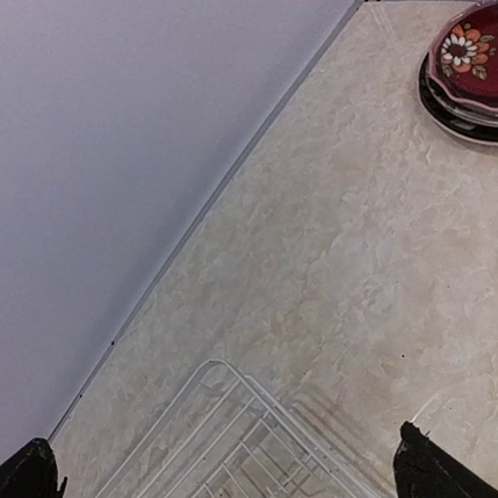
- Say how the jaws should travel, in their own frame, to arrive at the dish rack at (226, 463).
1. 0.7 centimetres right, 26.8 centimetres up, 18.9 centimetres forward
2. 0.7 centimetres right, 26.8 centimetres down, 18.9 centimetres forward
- 2
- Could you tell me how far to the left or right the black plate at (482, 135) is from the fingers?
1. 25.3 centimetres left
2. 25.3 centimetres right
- 2
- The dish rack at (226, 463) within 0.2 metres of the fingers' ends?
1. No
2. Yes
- 1
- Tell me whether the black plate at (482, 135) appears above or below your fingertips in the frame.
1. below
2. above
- 2
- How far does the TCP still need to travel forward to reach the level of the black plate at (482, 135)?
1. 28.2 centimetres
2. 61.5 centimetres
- 1
